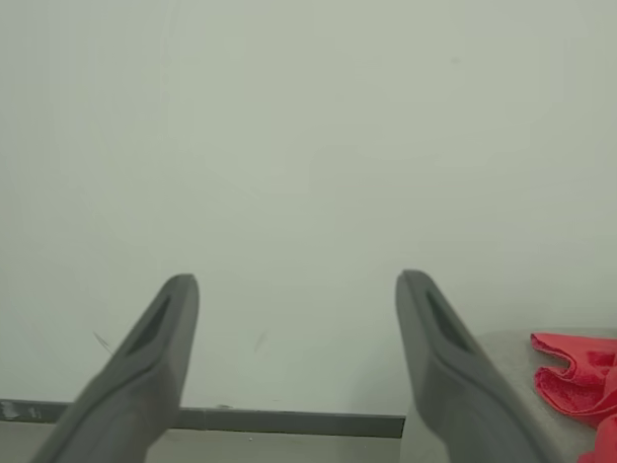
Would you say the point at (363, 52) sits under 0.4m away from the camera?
Nope

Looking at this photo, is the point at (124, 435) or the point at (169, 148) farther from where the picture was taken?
point at (169, 148)

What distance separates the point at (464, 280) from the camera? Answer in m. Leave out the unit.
0.769

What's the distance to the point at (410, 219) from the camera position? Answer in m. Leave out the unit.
0.737

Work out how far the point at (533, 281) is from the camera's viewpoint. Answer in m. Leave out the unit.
0.764

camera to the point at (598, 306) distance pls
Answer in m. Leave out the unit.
0.774

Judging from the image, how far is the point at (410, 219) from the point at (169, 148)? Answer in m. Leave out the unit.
0.354

